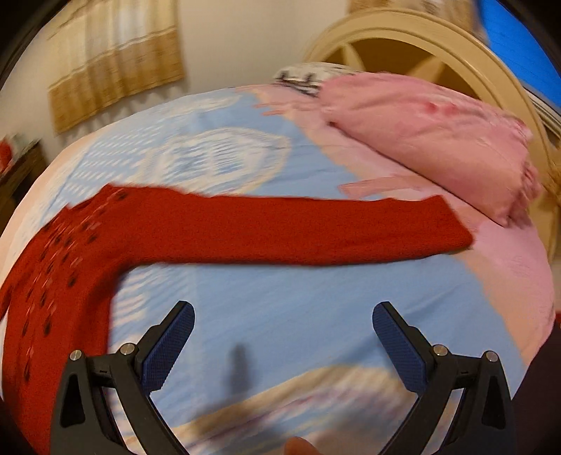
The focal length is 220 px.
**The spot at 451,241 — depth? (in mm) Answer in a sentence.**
The depth of the spot at 451,241 is 217 millimeters.

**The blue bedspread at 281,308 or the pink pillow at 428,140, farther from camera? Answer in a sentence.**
Of the blue bedspread at 281,308 and the pink pillow at 428,140, the more distant from the viewpoint is the pink pillow.

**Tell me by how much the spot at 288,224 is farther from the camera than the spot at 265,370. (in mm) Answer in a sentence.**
The front-to-back separation from the spot at 265,370 back to the spot at 288,224 is 115 millimeters.

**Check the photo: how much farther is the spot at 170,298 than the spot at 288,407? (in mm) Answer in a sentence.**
In this image, the spot at 170,298 is behind the spot at 288,407 by roughly 78 millimeters.

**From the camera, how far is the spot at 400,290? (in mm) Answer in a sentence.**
The z-distance from the camera to the spot at 400,290 is 186 millimeters.

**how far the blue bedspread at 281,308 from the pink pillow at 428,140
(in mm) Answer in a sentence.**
The Euclidean distance from the blue bedspread at 281,308 to the pink pillow at 428,140 measures 389 millimeters.

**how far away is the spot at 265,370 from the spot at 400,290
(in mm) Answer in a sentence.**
The spot at 265,370 lies at a distance from the spot at 400,290 of about 145 millimeters.

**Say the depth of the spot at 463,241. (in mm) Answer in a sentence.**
The camera sees the spot at 463,241 at a depth of 214 millimeters.

